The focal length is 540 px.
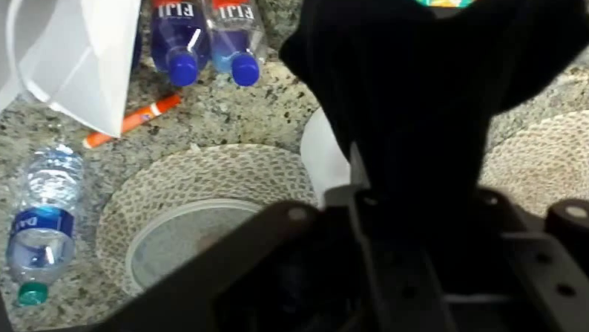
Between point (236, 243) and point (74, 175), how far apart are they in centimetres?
62.2

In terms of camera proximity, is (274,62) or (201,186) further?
(201,186)

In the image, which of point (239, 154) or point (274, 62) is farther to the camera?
point (239, 154)

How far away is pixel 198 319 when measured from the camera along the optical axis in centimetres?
9.1

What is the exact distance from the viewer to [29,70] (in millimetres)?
398

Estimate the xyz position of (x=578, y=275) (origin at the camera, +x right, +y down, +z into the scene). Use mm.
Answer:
(49, 19, 94)

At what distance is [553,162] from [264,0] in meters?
0.551

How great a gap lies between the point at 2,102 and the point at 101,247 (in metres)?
0.444

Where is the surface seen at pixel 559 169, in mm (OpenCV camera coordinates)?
(451, 6, 920)

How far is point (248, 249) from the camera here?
109 millimetres

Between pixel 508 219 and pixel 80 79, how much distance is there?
356mm

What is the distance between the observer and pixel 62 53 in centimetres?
41.9

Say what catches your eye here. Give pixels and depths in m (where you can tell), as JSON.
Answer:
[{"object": "black sock", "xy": [420, 44]}, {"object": "bag", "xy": [116, 8]}, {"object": "orange marker", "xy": [142, 114], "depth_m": 0.654}]

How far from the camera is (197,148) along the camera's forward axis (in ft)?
2.378

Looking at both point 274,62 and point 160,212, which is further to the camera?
point 160,212

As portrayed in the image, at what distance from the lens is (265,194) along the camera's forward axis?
804 mm

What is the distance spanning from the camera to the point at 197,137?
714 millimetres

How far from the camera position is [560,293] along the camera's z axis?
90mm
